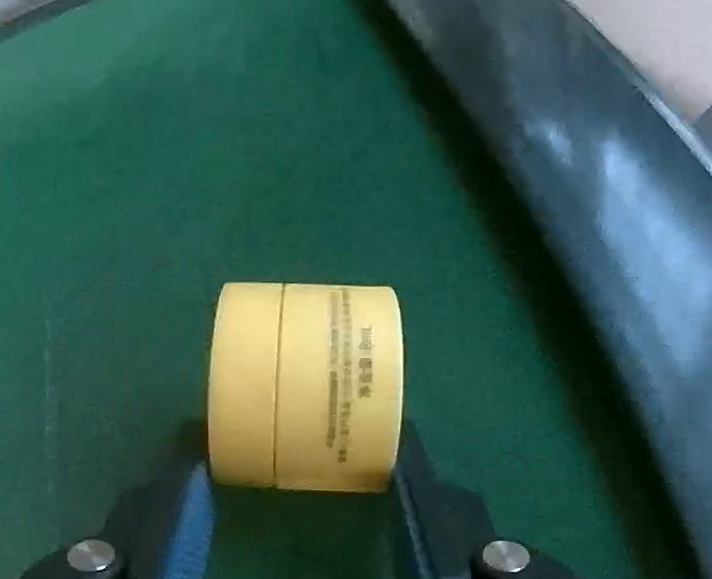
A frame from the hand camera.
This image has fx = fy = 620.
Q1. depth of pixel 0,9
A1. approx. 314 mm

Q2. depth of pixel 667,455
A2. approx. 127 mm

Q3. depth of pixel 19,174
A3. approx. 220 mm

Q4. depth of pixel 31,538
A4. approx. 138 mm

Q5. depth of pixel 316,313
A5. approx. 115 mm

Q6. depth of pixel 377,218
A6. approx. 181 mm

